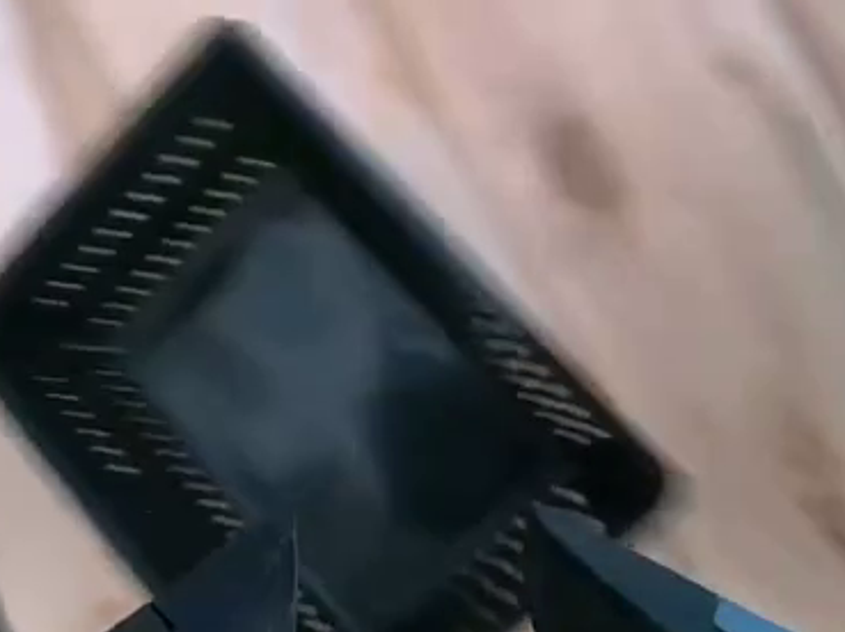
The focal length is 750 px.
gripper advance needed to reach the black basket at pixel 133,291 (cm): 15.7
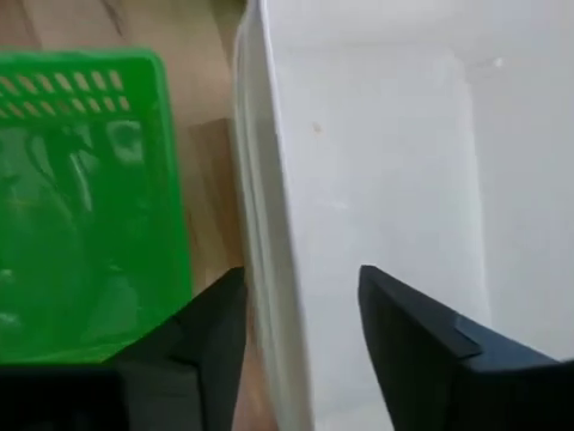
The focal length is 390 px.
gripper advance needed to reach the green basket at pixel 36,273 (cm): 8.0
